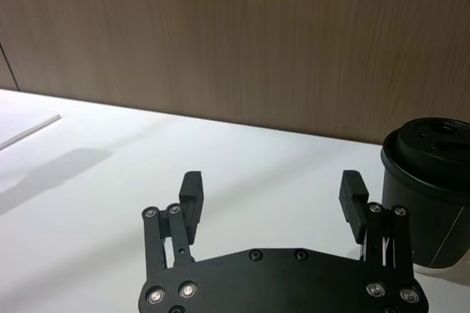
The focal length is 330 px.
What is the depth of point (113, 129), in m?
0.47
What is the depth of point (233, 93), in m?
0.45
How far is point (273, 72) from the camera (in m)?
0.41
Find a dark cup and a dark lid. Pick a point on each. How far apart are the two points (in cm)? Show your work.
Dark cup: at (449, 172), depth ≈ 19.9 cm
Dark lid: at (443, 154), depth ≈ 20.6 cm
Gap in the image plane ≈ 1.1 cm
Depth gap = 20.6 - 19.9 = 0.7 cm
Straight-line distance = sqrt(gap in the image plane^2 + depth gap^2) = sqrt(1.1^2 + 0.7^2) = 1.3 cm
